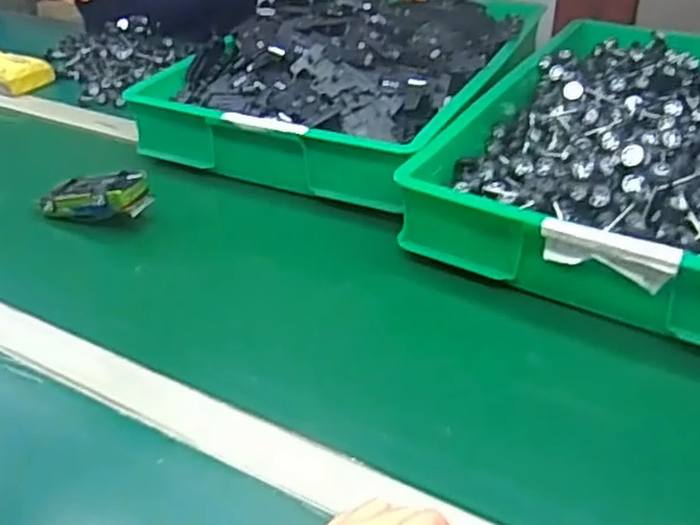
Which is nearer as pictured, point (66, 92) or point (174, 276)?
point (174, 276)

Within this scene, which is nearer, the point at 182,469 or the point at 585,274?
the point at 182,469

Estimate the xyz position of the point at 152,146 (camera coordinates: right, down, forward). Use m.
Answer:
(-0.231, -0.137, 0.825)

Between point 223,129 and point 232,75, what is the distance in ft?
0.419

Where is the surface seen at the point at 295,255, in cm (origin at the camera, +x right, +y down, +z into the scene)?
(-5.4, -0.8, 70.4)

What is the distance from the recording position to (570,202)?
617 mm

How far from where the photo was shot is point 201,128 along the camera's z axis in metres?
0.784

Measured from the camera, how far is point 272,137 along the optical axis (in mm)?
741

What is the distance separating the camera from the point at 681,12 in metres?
1.589

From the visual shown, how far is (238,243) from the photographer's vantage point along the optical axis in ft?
2.405

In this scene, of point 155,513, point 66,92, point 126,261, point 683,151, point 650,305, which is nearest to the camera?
point 155,513

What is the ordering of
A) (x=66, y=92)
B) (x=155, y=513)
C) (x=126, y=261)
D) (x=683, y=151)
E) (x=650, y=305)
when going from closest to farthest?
(x=155, y=513), (x=650, y=305), (x=683, y=151), (x=126, y=261), (x=66, y=92)

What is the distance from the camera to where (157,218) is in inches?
30.47

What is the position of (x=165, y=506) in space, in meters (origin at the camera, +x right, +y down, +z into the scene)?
(-0.119, 0.156, 0.466)

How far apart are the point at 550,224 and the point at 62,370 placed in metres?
0.402

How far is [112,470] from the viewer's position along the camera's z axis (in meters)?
0.486

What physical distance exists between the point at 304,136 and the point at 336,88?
0.075 metres

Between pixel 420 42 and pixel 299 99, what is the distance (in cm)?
19.6

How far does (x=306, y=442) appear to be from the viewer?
501 mm

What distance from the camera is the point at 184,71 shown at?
883 millimetres

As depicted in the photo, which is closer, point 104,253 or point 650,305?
point 650,305

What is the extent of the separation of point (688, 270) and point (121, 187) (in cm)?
51.0

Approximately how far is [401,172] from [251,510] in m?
0.317
